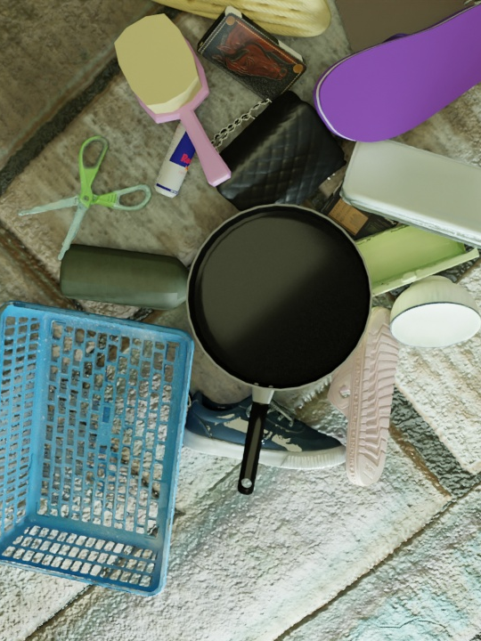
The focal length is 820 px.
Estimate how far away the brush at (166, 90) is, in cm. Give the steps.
Edges: (134, 22), (225, 181)
True size parallel to the image plane ≈ 22.0 cm
Size in pixels = sqrt((225 - 134)^2 + (181 - 22)^2) = 183 px
Distance from the camera = focal length * true size / size in pixels = 820 * 22.0 / 183 = 98.6 cm
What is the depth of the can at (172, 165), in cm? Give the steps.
Edges: (185, 127), (158, 193)
True size parallel to the image plane ≈ 9.1 cm
Size in pixels = sqrt((185 - 158)^2 + (193 - 127)^2) = 71 px
Distance from the camera = focal length * true size / size in pixels = 820 * 9.1 / 71 = 105.1 cm
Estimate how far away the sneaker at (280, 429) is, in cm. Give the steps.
Edges: (186, 417), (345, 448)
True size parallel to the image plane ≈ 21.9 cm
Size in pixels = sqrt((345 - 186)^2 + (448 - 417)^2) = 162 px
Distance from the camera = focal length * true size / size in pixels = 820 * 21.9 / 162 = 110.9 cm
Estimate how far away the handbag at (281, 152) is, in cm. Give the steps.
Edges: (221, 154), (345, 154)
True size parallel to the image plane ≈ 15.9 cm
Size in pixels = 345 - 221 = 124 px
Distance from the camera = focal length * true size / size in pixels = 820 * 15.9 / 124 = 105.1 cm
